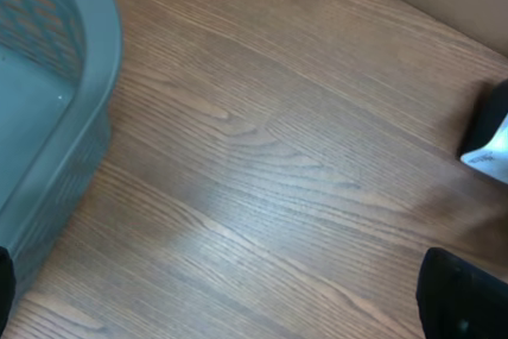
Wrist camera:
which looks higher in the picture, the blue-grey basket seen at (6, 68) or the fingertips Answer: The blue-grey basket seen at (6, 68) is higher in the picture.
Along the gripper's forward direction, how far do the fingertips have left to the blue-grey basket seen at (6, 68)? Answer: 37 cm in the pointing direction.
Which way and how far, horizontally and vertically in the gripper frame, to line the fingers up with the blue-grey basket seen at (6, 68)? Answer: Shift 24 cm left and 6 cm down.
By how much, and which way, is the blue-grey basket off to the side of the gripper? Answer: I'd say 24 cm left.
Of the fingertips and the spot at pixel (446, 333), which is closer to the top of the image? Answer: The fingertips are closer to the top edge than the spot at pixel (446, 333).
